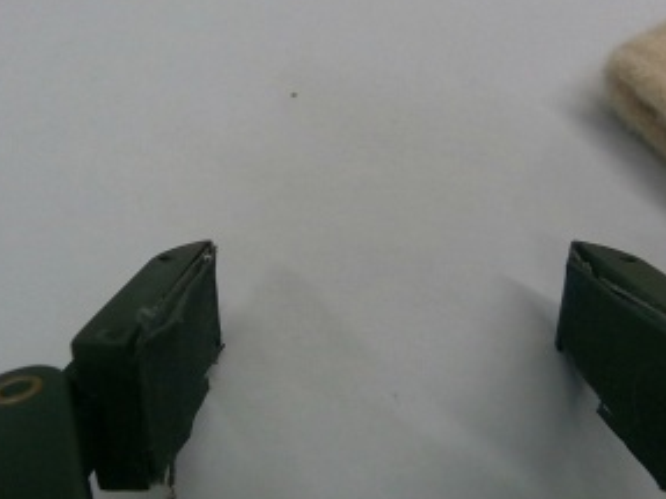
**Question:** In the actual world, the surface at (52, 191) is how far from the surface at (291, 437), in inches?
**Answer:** 3 inches

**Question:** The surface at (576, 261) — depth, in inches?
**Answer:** 3 inches

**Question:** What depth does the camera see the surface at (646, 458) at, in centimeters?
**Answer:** 7 centimeters

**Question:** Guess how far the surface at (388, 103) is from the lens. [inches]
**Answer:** 5 inches

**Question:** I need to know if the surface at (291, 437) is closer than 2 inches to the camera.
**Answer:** Nope

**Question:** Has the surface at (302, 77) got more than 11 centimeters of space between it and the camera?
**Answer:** Yep

